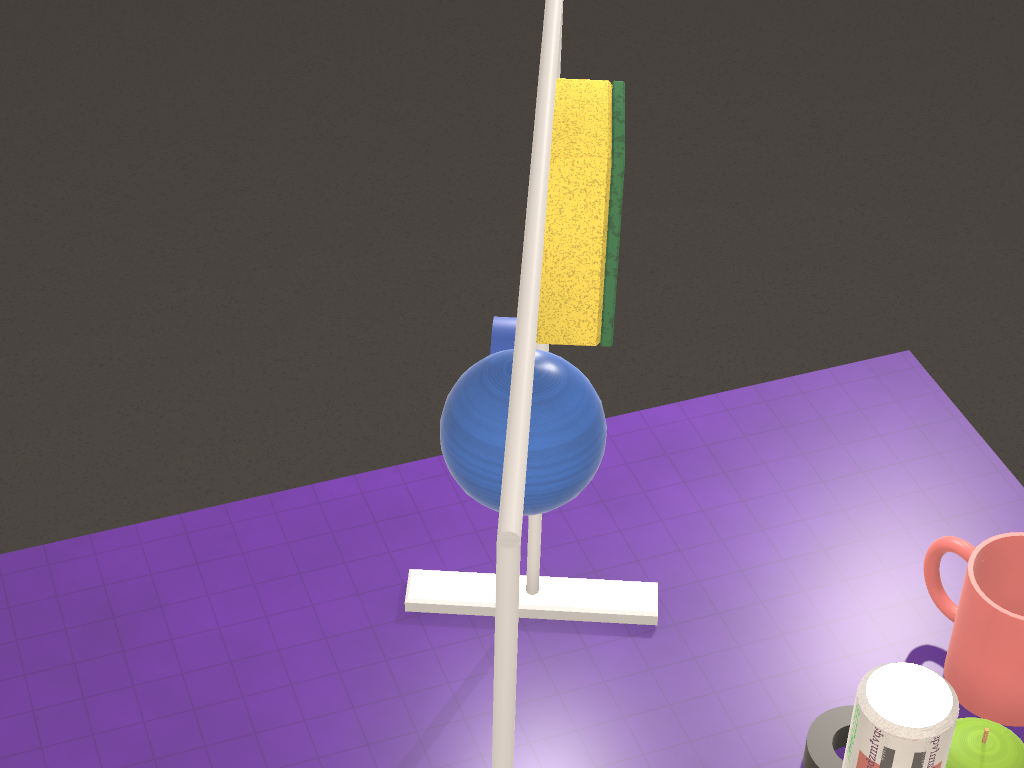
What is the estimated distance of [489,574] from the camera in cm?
125.7

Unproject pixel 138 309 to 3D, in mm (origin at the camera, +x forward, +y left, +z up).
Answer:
(2702, 514, 103)

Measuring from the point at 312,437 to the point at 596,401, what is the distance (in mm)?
1754

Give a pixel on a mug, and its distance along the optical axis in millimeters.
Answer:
(984,625), 1149 millimeters

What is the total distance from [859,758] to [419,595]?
32.4cm

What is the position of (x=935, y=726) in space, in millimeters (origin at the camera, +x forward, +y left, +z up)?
(1007, -217, -176)

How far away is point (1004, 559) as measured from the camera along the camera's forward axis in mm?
1195

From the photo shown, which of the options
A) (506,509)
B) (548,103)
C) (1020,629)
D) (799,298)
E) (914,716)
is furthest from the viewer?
(799,298)

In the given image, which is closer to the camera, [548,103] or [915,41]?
[548,103]

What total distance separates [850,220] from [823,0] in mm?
680

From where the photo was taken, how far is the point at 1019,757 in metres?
1.090

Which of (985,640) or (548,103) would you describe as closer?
(548,103)

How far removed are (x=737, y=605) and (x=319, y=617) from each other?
0.875 feet

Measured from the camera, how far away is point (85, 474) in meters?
2.439

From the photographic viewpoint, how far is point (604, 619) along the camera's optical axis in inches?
48.77

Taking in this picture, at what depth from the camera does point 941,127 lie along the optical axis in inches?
122.60

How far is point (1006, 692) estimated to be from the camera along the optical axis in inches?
45.94

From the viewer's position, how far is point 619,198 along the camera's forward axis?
893 millimetres
